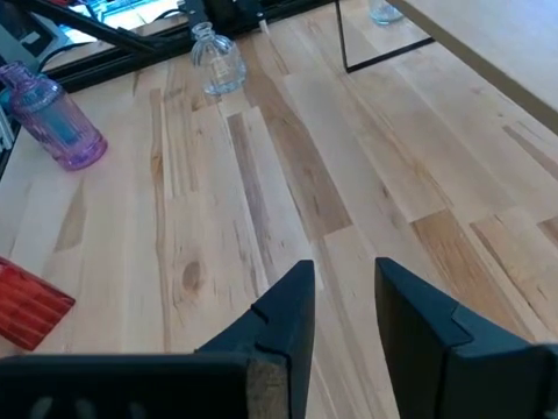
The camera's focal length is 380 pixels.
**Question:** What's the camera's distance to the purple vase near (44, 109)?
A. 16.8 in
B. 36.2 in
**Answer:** A.

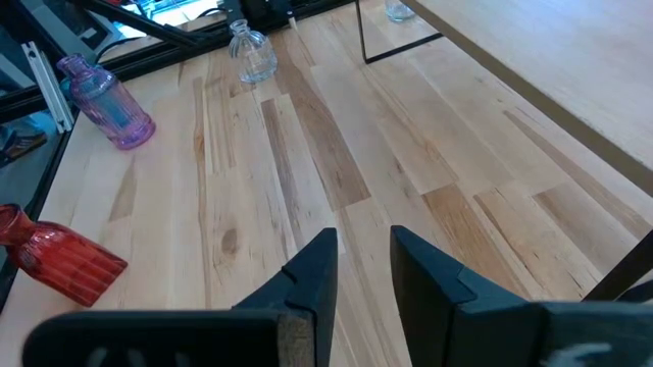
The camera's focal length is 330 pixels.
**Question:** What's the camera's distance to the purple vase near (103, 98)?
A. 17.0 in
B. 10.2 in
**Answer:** A.

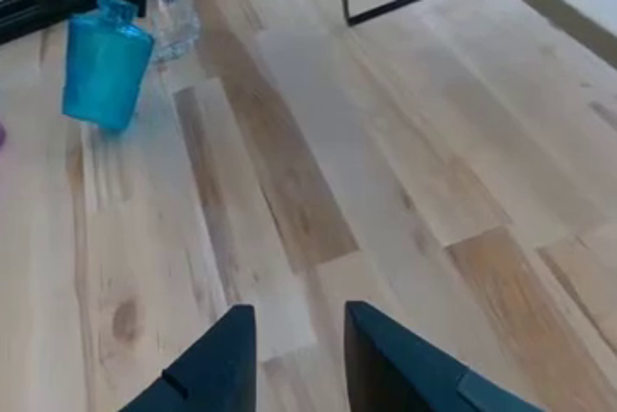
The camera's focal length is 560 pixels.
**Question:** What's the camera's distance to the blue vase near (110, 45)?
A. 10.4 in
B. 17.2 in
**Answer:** B.

